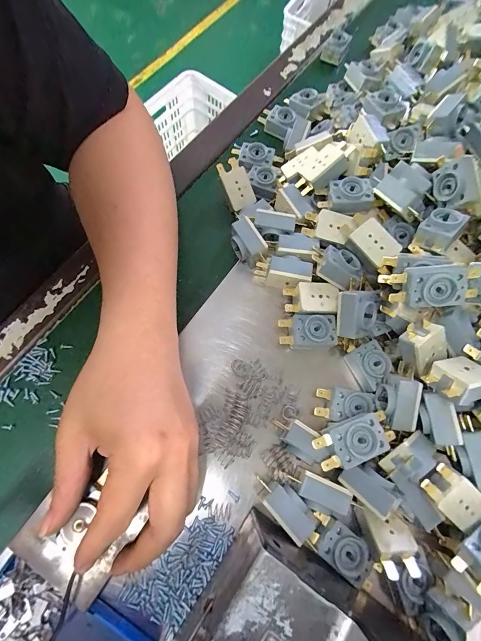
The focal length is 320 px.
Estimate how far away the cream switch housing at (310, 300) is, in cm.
27.9
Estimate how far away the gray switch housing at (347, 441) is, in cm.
22.4
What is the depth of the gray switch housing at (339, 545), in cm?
22.5
